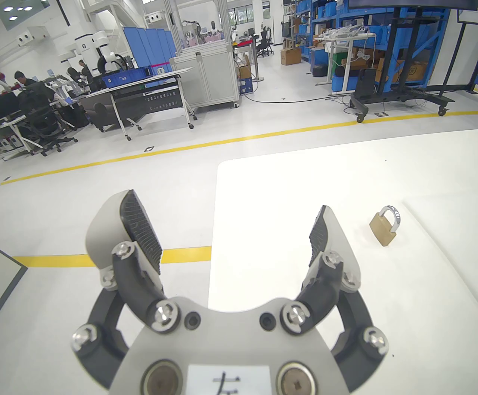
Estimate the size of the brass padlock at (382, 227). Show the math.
True span ≈ 5.3 cm
Endpoints: (374, 236), (398, 212)
Span in the image = √((398 - 374)² + (236 - 212)²) = 34 px
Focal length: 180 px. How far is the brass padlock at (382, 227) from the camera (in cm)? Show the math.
Distance from the camera = focal length · true span / span in the image = 180 · 5.3 / 34 = 28.1 cm
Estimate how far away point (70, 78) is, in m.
3.00
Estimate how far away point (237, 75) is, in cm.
300.3
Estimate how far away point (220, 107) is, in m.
2.90
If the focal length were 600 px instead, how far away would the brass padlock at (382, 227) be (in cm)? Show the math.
Distance from the camera = focal length · true span / span in the image = 600 · 5.3 / 34 = 93.5 cm
